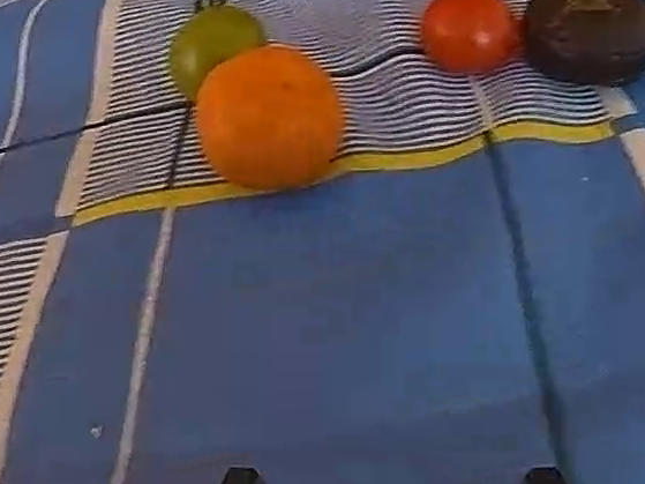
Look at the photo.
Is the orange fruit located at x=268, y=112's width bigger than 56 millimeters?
no
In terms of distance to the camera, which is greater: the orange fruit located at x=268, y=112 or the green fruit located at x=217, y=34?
the green fruit
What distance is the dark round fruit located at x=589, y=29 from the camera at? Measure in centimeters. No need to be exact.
19 centimeters
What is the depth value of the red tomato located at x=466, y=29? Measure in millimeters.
199 millimeters
